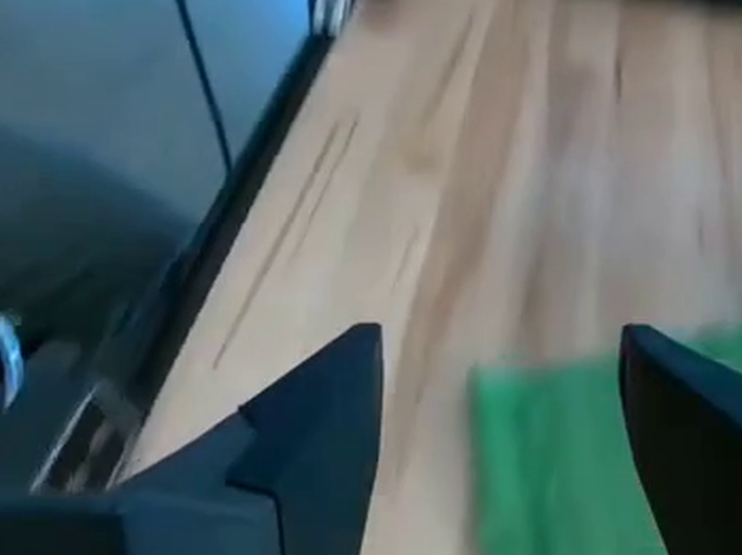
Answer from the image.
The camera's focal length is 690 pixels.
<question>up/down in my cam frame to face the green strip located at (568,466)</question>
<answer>down</answer>
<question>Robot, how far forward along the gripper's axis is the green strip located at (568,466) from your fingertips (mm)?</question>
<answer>143</answer>
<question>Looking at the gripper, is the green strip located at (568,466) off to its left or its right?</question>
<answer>right</answer>
